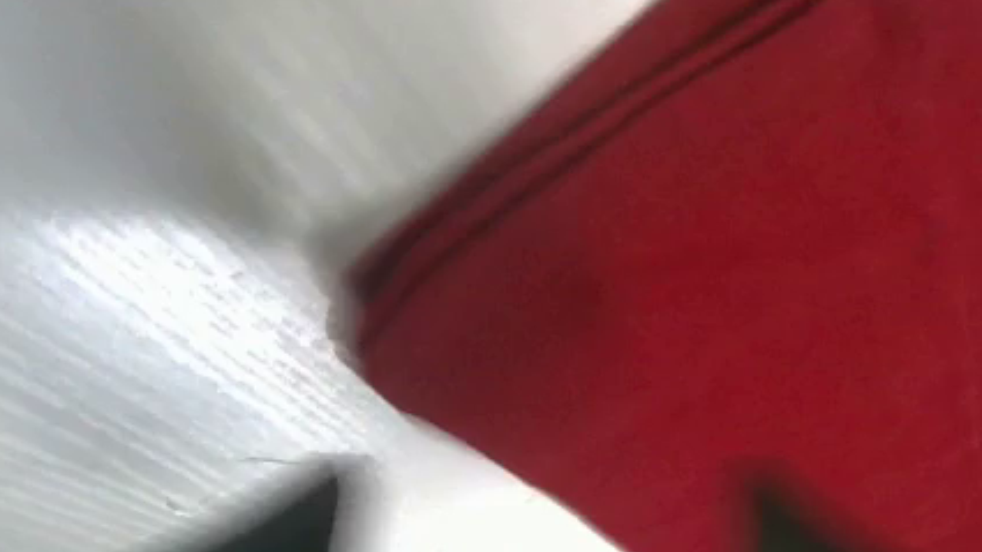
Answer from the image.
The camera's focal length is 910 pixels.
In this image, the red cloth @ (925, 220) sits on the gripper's right.
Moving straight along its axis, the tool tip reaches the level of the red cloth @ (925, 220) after 9.3 cm.
